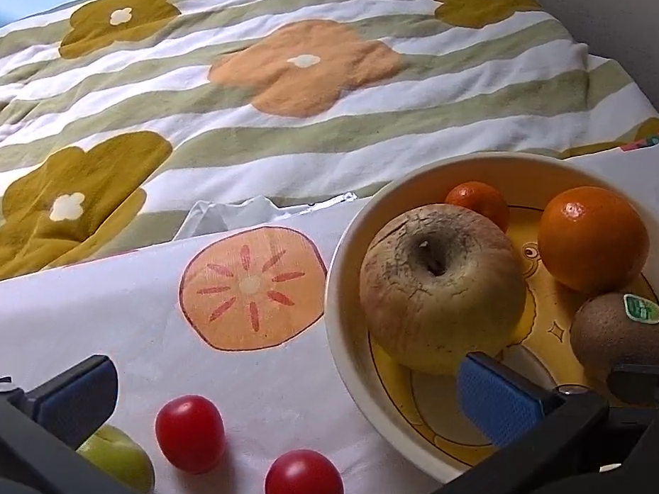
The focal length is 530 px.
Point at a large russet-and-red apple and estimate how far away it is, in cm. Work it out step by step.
Location: (442, 274)
Endpoints: (367, 322), (514, 253)
Size in the image = √((514 − 367)² + (322 − 253)²) = 162 px
Real size ≈ 6.7 cm
Distance from the camera = focal length × real size ÷ size in the image = 530 × 6.7 ÷ 162 = 21.9 cm
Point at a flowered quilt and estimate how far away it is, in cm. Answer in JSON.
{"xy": [289, 79], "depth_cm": 76.8}
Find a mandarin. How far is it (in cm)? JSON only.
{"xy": [592, 236], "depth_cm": 22.6}
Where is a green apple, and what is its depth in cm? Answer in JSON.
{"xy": [111, 450], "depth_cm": 19.3}
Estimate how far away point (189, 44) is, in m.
0.892
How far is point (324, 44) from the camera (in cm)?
83.2
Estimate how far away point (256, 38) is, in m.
0.874
